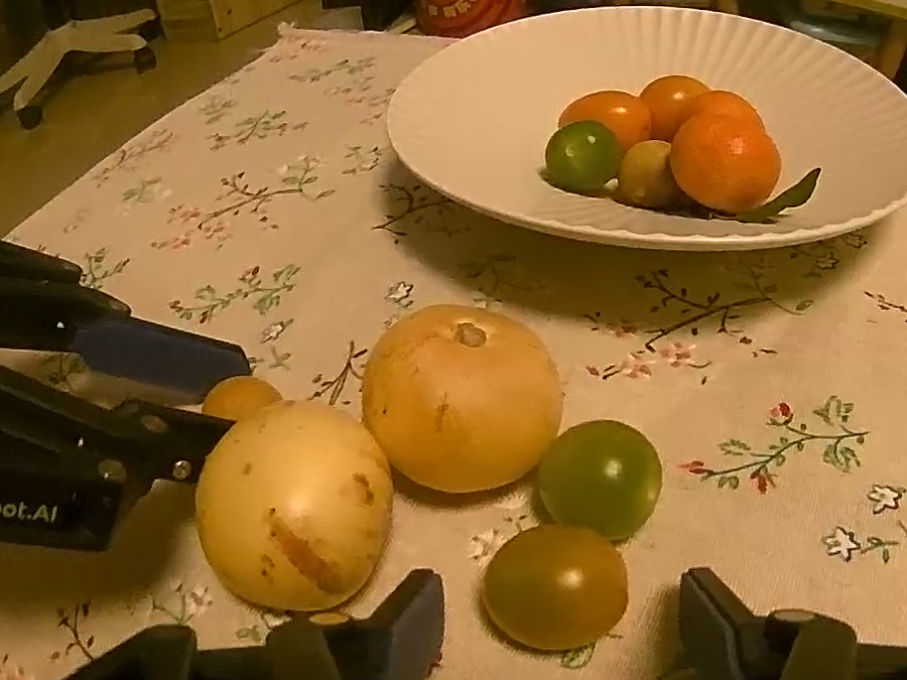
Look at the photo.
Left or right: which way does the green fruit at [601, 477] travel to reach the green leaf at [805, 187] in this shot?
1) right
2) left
1
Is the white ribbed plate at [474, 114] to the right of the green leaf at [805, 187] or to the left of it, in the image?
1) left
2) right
1
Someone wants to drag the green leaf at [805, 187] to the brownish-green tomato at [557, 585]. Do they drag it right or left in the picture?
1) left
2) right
1
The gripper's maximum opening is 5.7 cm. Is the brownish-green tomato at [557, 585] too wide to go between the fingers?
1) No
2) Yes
1
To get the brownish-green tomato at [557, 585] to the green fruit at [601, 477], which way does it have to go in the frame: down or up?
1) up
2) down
1
